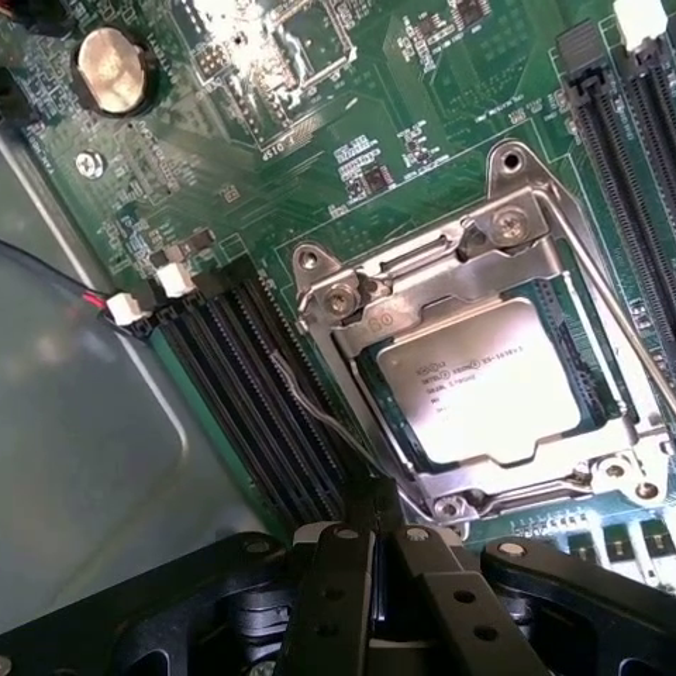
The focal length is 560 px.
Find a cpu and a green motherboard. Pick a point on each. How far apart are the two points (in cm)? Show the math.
Cpu: pixel (499, 387), depth ≈ 14.2 cm
Green motherboard: pixel (341, 157), depth ≈ 13.9 cm
Gap in the image plane ≈ 7.1 cm
Depth gap = 14.2 - 13.9 = 0.3 cm
Distance = √(gap in the image plane² + depth gap²) = √(7.1² + 0.3²) = 7.1 cm
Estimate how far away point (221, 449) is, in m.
0.19
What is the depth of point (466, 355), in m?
0.14
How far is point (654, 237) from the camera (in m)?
0.12
